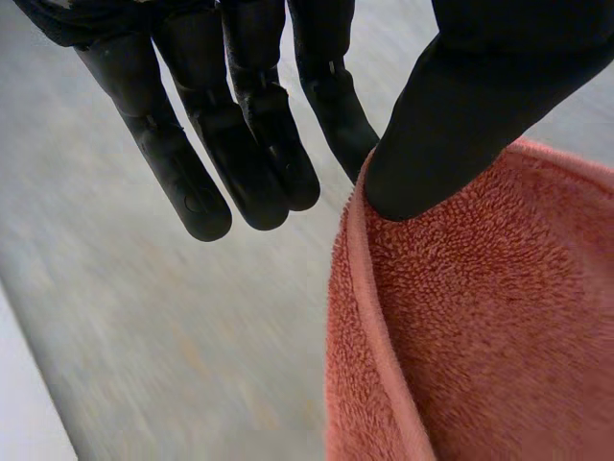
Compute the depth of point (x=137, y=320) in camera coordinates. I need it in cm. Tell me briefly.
About 63.9 cm.

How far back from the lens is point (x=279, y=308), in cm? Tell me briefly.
61.4 cm, roughly.

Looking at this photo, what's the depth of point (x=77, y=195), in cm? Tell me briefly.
Depth: 74.8 cm.

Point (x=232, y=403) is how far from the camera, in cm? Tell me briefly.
Around 57.2 cm.

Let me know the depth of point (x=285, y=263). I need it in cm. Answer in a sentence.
The camera is 64.1 cm from point (x=285, y=263).

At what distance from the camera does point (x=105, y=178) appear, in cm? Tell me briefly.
About 75.5 cm.

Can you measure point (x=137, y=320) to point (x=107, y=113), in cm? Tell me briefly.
46.9 cm

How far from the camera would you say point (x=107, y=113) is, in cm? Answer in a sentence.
I'd estimate 81.5 cm.

